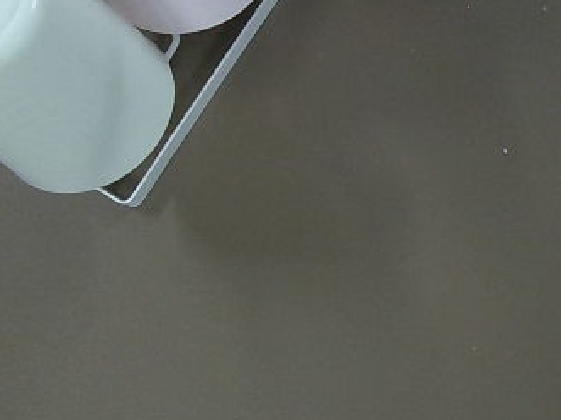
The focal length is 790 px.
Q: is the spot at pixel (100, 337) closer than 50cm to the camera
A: yes
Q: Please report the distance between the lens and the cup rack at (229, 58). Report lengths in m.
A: 0.402m
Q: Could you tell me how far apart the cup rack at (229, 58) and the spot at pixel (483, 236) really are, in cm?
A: 15.6cm
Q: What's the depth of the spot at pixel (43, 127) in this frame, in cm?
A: 28.2cm
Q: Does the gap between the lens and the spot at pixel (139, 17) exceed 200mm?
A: yes
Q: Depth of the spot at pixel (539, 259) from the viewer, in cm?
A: 37.1cm
